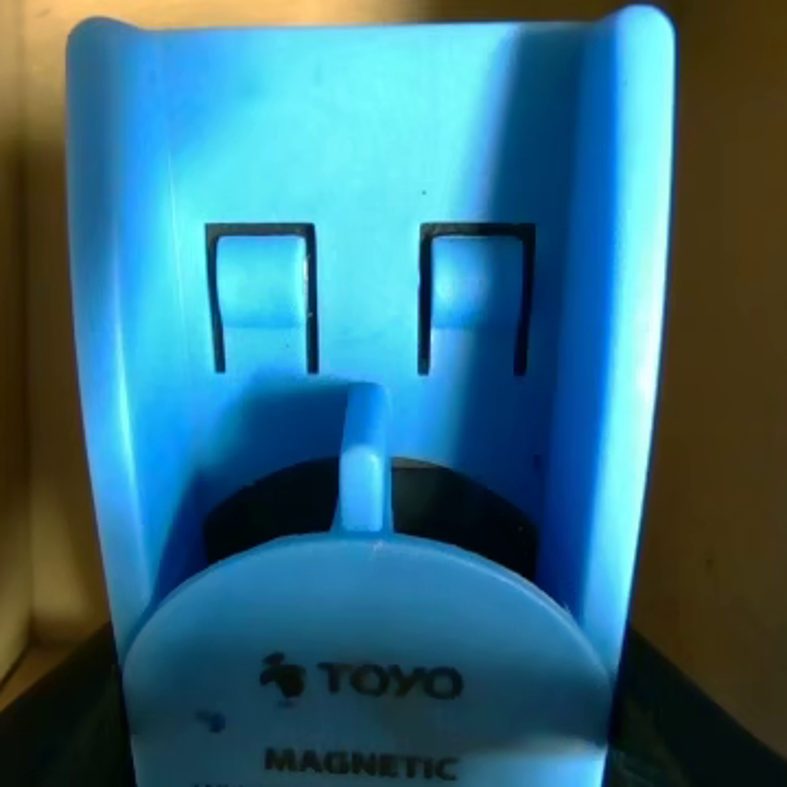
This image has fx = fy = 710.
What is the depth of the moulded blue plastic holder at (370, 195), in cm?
6.7
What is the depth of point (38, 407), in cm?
17.0
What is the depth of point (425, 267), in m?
0.074
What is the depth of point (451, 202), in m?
0.072
